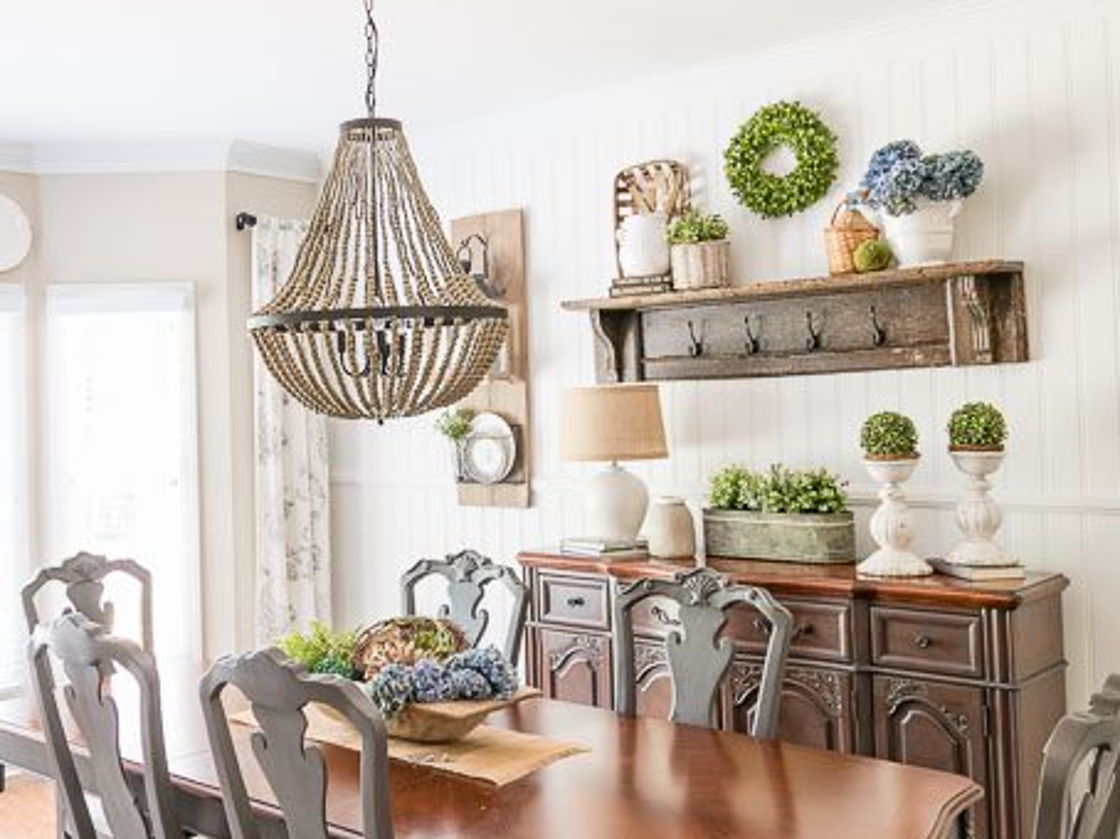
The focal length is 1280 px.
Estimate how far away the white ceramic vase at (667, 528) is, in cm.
439.5
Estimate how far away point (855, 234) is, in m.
3.982
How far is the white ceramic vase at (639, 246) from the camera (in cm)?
450.0
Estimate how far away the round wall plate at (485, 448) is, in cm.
524.6
